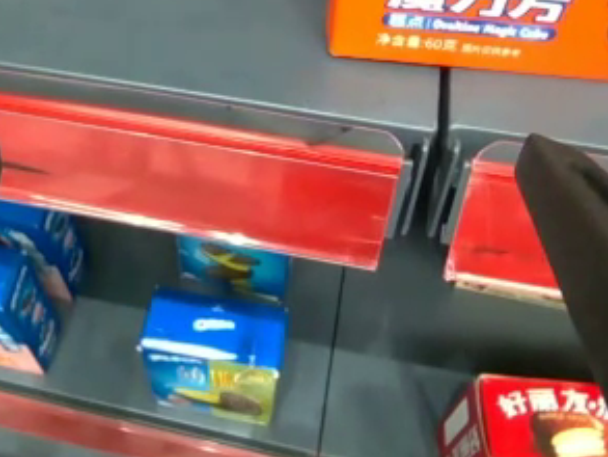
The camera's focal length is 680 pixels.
Is the point at (100,439) more remote from the camera than the point at (503,185)?
=> yes
How far away from the viewer does the point at (575,194) sit? No need to be exact.
=> 4 inches
The point at (19,239) — depth? No need to be exact.
=> 21 inches
Distance of the point at (223,55) from the lens? No need to be exact.
=> 9 inches
